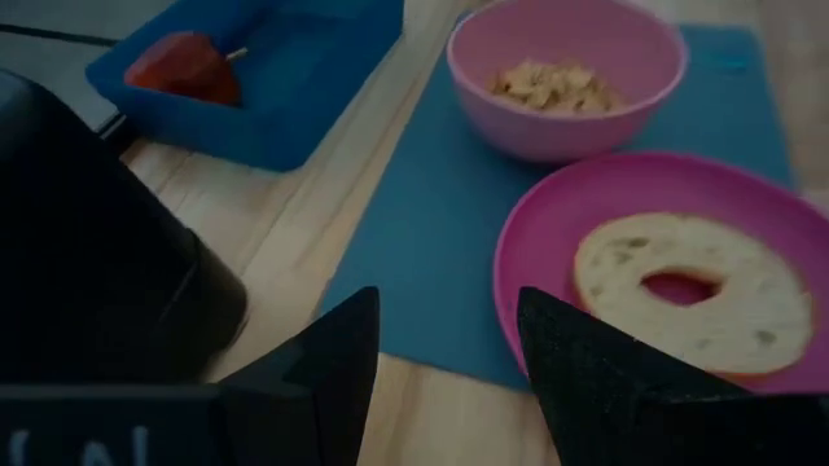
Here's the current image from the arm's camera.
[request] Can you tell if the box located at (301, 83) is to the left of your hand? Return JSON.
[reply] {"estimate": true}
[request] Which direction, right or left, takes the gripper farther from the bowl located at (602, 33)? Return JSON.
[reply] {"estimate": "left"}
